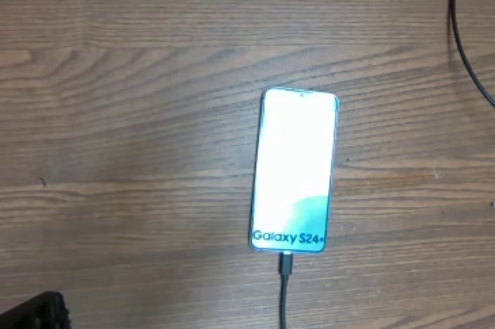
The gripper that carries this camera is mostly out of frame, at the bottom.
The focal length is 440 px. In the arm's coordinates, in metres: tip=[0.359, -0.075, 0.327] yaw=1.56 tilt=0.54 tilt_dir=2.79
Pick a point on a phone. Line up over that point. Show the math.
Phone: at (299, 111)
Going straight down, the gripper lands at: (210, 214)
Offset right in the picture: about 0.084 m
Offset up in the picture: about 0.102 m
Picture right, in the arm's axes = (cos(yaw), sin(yaw)) = (cos(1.56), sin(1.56)) = (0.011, 1.000)
Picture up, in the arm's axes = (-sin(yaw), cos(yaw)) = (-1.000, 0.011)
Move = offset right * picture right + offset up * picture up = 0.084 * (0.011, 1.000) + 0.102 * (-1.000, 0.011) = (-0.101, 0.085) m
Target = tip + move = (0.359, -0.075) + (-0.101, 0.085) = (0.258, 0.010) m
Distance to move = sqrt((-0.101)^2 + 0.085^2) = 0.132 m
Lined up before the move (within 0.02 m)? 0.132 >= 0.02, so no
